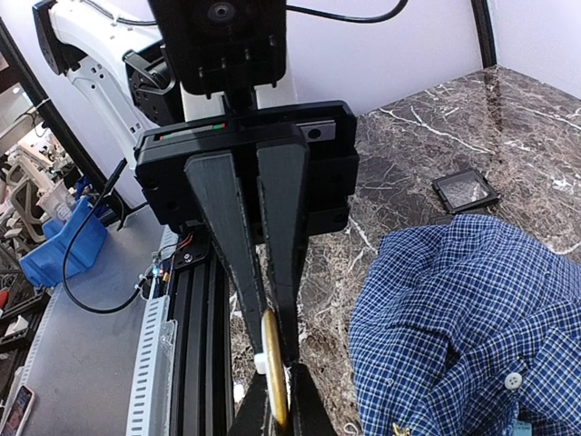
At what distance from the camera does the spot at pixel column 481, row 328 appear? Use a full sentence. The camera sees the spot at pixel column 481, row 328 at a depth of 17.5 cm.
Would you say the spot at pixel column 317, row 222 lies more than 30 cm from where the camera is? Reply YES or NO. NO
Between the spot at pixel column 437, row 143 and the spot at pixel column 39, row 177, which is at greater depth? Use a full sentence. Between the spot at pixel column 437, row 143 and the spot at pixel column 39, row 177, the greater distance from the camera belongs to the spot at pixel column 39, row 177.
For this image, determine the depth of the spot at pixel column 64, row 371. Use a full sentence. The range from the camera to the spot at pixel column 64, row 371 is 39.5 cm.
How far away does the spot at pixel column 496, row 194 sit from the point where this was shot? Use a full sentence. The camera is separated from the spot at pixel column 496, row 194 by 31.5 cm.
